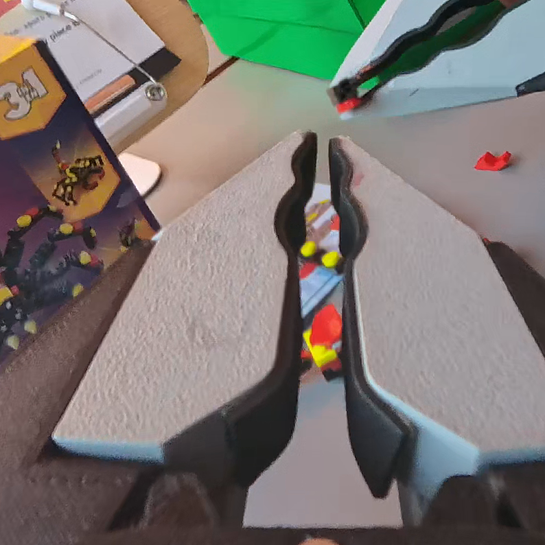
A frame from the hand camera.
Pixel (410, 212) vs pixel (522, 85), which is nearer the lens? Answer in JSON.
Answer: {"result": "pixel (410, 212)"}
How far does pixel (544, 261) lie from the point of view of this shot in cm? Answer in JSON.
Answer: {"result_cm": 21.7}
Estimate depth: pixel (274, 126). Use cm. Answer in JSON.
Answer: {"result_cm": 40.0}
Depth estimate for pixel (543, 265), please. Use cm. Answer in JSON.
Answer: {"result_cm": 21.6}
What is the true 3D distance from pixel (544, 261) to pixel (522, 85) in cm? Answer in JSON.
Answer: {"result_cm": 7.8}
Estimate the true distance between pixel (410, 212) and pixel (543, 265). Use cm. Answer in JSON.
Answer: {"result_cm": 14.5}
